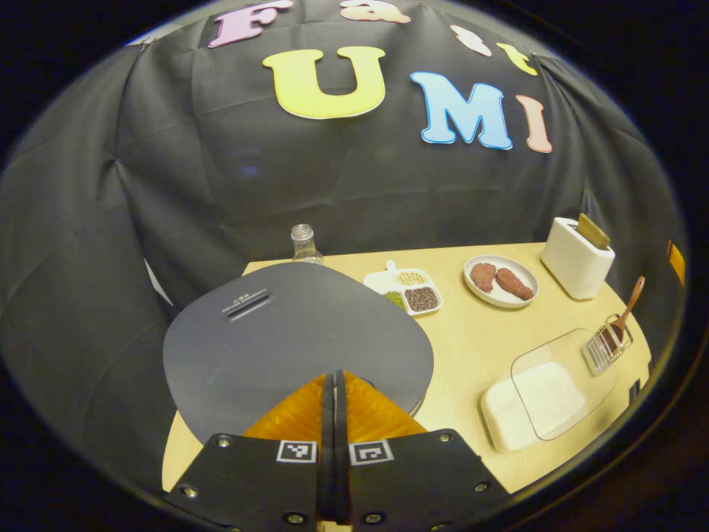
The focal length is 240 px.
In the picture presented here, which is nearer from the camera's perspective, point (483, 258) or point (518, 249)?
point (483, 258)

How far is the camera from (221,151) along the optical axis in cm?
50.2

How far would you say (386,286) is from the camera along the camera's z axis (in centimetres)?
56.5

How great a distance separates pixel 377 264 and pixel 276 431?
24.64 inches

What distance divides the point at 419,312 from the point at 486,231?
0.571 metres

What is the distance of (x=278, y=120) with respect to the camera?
0.494 metres

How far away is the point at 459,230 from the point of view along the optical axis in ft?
2.617

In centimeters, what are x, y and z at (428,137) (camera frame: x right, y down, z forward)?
(23.3, -43.6, 58.7)

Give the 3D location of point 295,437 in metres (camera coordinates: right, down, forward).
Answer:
(-0.023, 0.084, 0.073)

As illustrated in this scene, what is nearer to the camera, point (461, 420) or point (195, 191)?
point (461, 420)

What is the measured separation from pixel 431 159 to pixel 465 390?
687mm

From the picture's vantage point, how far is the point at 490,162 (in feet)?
2.083

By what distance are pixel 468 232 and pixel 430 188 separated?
259 millimetres

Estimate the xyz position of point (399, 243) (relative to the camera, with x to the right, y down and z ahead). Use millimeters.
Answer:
(159, -89, 805)

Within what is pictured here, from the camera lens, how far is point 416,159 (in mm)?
629

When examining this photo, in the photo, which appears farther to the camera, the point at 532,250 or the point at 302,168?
the point at 532,250

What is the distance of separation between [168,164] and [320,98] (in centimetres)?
48.3

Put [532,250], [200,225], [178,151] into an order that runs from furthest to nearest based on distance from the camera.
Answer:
1. [532,250]
2. [200,225]
3. [178,151]

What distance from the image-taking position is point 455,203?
2.401 ft

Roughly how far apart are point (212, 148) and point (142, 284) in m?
0.486

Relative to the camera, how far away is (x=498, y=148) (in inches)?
23.68

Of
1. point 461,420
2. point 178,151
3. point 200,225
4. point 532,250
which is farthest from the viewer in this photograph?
point 532,250

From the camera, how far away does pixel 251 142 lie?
0.512 metres
